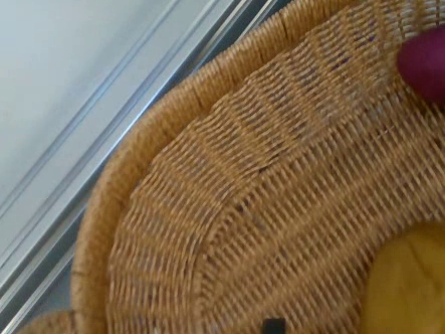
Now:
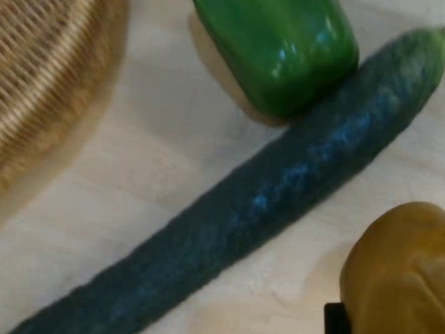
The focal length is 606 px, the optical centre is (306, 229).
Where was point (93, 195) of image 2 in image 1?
out of view
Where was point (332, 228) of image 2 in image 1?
out of view
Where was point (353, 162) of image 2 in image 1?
out of view
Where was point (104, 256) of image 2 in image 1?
out of view
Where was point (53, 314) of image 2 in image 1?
out of view
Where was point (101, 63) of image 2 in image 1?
out of view
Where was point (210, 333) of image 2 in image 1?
out of view
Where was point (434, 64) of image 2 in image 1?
out of view
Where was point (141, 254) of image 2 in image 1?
out of view
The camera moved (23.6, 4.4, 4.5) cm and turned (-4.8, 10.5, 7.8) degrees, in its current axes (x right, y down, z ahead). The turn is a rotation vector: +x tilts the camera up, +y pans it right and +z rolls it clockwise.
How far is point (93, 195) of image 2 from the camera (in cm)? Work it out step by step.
Match in image 1: out of view, so can't triangulate
Depth by eye ≈ 31.8 cm
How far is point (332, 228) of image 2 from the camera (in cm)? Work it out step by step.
Match in image 1: out of view, so can't triangulate
Depth by eye ≈ 30.4 cm
